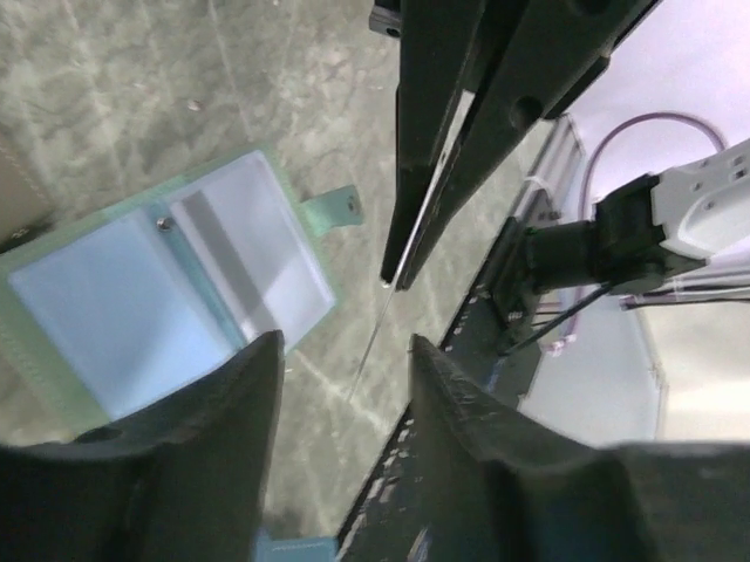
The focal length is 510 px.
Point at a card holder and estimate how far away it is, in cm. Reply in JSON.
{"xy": [127, 301], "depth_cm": 19.7}
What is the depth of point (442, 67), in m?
0.13
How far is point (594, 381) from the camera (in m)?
0.64
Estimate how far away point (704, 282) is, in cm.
71.2
